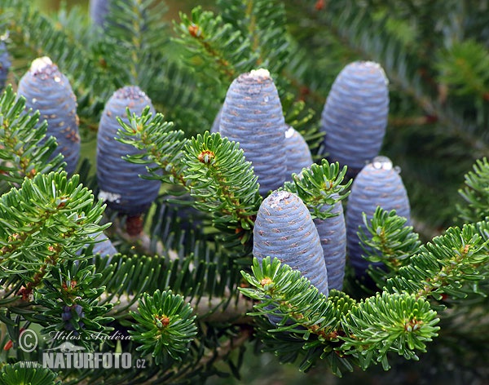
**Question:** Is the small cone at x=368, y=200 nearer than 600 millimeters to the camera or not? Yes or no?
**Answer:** Yes.

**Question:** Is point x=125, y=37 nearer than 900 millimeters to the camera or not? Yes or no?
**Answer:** Yes.

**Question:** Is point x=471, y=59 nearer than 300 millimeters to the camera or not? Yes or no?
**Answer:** No.

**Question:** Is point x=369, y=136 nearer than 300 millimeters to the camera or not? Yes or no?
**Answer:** No.

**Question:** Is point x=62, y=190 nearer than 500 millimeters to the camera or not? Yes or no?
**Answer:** Yes.

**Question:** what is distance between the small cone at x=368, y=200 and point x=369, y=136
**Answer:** Estimated: 5.5 centimeters.

